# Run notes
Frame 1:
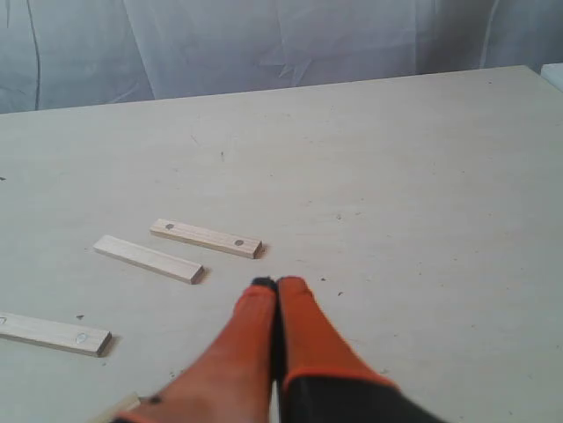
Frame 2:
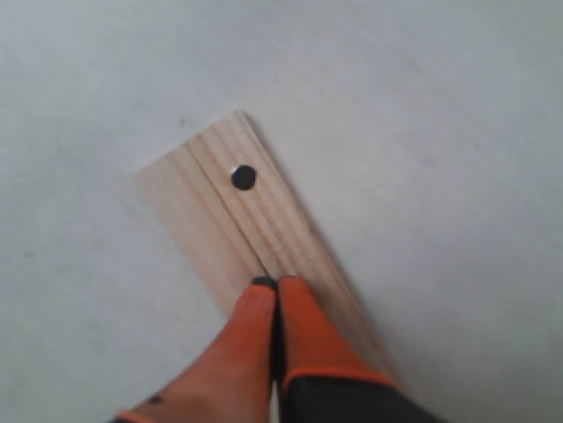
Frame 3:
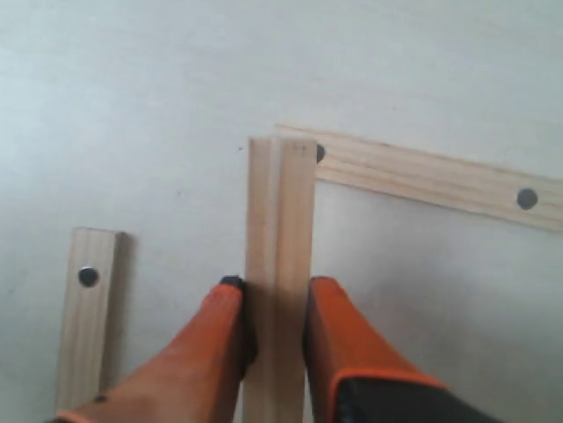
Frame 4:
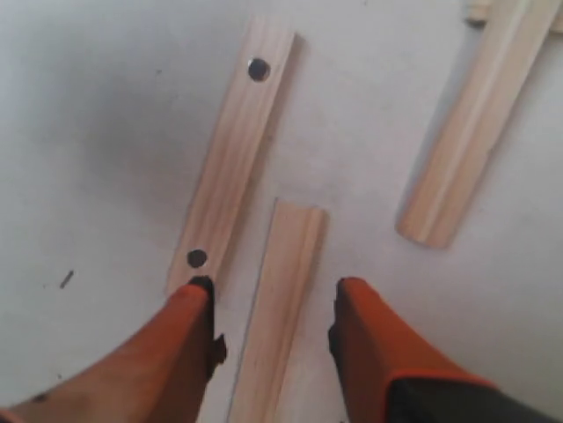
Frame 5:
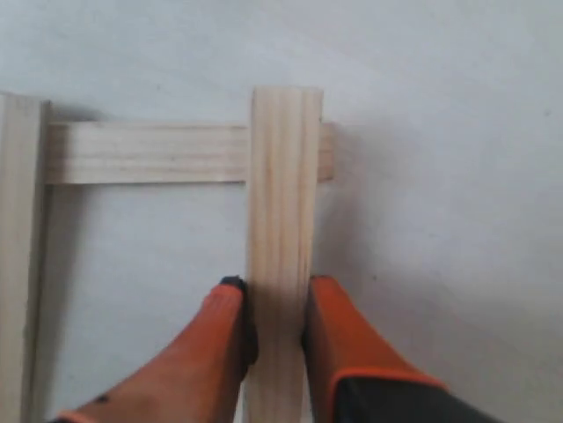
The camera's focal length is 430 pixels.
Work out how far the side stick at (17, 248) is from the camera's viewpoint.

The depth is 127 mm.

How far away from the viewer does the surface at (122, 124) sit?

About 125 mm from the camera.

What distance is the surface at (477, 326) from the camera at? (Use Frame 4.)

The depth is 168 mm.

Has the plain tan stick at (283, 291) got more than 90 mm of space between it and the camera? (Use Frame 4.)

Yes.

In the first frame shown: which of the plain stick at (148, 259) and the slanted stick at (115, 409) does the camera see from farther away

The plain stick, I'd say.

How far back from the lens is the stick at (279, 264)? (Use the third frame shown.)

102 mm, roughly.

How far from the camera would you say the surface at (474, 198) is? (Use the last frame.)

Close to 143 mm.

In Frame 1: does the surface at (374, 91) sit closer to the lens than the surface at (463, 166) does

No.

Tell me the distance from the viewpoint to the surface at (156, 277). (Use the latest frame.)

It's roughly 139 mm from the lens.

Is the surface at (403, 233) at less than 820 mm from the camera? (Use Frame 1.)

Yes.

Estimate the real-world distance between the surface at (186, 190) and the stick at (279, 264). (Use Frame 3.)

They're about 74 mm apart.

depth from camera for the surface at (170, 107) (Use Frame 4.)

Roughly 160 mm.

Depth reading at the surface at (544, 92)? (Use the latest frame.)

Approximately 141 mm.

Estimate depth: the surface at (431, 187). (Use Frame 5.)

The camera is 141 mm from the surface at (431, 187).

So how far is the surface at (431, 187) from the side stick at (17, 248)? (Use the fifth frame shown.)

Close to 127 mm.

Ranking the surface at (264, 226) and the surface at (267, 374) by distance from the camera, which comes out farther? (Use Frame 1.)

The surface at (264, 226), by depth.

